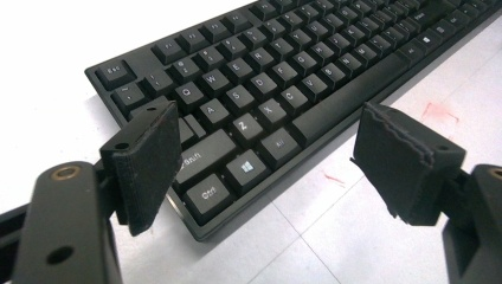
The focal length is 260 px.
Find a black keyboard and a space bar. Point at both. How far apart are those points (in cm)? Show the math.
Black keyboard: at (270, 73), depth ~ 17.2 cm
Space bar: at (328, 113), depth ~ 16.0 cm
Gap across the image ~ 4.5 cm
Depth gap = 17.2 - 16.0 = 1.2 cm
Straight-line distance = sqrt(gap across the image**2 + depth gap**2) = sqrt(4.5**2 + 1.2**2) = 4.7 cm
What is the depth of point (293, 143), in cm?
14.5
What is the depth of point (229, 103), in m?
0.156
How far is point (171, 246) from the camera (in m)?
0.128
